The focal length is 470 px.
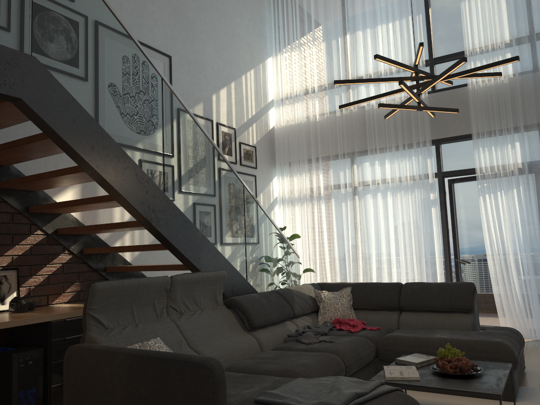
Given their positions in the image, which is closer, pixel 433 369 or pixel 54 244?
pixel 433 369

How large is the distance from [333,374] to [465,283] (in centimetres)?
191

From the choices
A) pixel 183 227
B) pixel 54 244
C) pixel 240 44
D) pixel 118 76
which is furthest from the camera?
pixel 240 44

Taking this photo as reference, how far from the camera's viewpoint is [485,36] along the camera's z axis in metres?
5.73

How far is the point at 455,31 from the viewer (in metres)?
6.19

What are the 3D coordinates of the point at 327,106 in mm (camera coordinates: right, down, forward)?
(846, -1410, 6852)

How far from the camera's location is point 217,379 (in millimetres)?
2058

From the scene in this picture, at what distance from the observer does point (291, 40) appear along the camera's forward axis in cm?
716

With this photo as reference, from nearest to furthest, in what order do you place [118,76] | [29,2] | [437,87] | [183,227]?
1. [29,2]
2. [118,76]
3. [183,227]
4. [437,87]

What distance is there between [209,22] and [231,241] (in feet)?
11.0

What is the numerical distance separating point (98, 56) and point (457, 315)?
3559 mm

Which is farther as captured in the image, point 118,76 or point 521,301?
point 521,301

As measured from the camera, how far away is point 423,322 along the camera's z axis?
13.8 ft

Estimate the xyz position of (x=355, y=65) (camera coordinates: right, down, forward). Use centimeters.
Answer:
(123, -197, 670)

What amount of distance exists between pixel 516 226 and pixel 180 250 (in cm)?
393

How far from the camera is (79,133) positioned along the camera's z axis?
2851 millimetres

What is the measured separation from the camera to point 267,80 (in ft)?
24.0

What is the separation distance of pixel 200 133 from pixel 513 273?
3882 mm

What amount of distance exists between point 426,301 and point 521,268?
1756 millimetres

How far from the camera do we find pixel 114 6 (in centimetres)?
476

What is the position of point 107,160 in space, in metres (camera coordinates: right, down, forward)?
(-1.05, -0.27, 3.01)

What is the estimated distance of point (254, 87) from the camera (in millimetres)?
6958

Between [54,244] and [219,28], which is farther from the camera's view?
[219,28]
